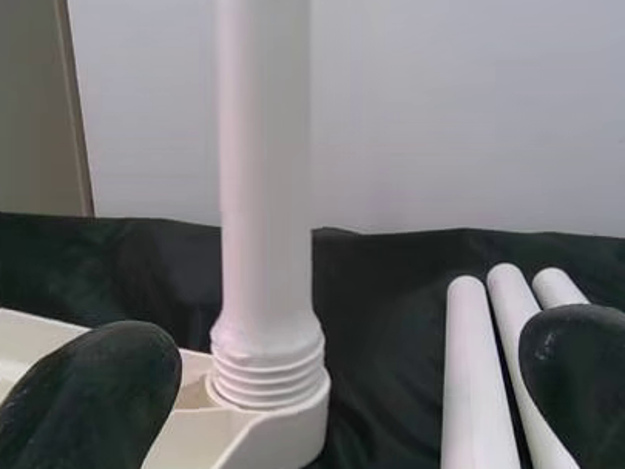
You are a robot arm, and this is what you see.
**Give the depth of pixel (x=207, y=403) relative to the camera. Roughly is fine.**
0.29 m

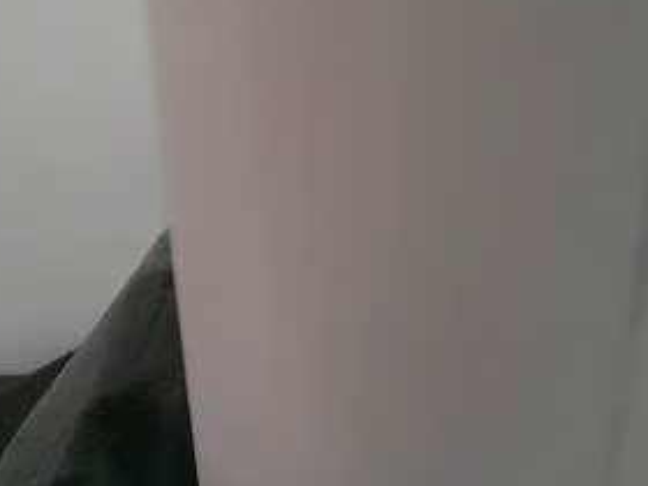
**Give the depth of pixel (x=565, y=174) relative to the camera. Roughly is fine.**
0.05 m

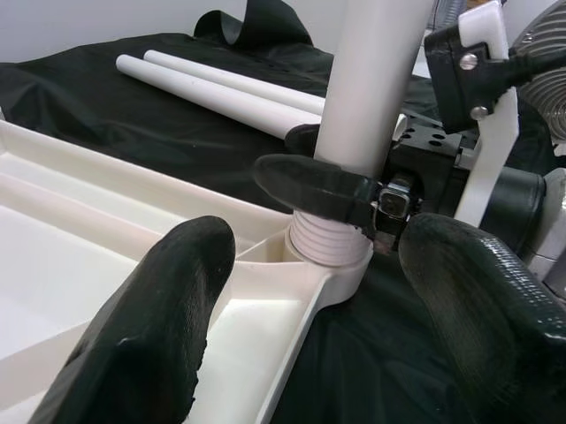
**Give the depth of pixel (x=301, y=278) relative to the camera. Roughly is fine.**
0.21 m

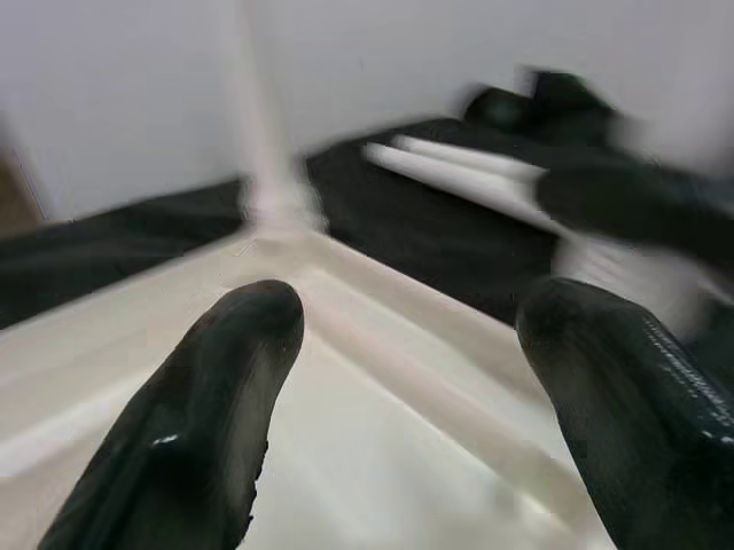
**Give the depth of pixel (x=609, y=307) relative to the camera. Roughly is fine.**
0.08 m

